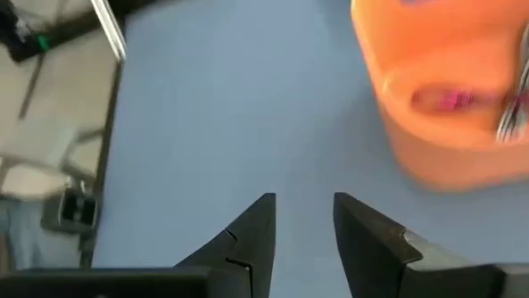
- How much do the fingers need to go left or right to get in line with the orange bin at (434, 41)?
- From here, 6.0in right.
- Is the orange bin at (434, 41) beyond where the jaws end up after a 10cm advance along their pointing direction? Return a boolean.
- True
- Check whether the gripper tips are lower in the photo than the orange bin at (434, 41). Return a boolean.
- True.
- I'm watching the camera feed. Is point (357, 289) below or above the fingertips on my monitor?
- Point (357, 289) appears below the fingertips in the picture.
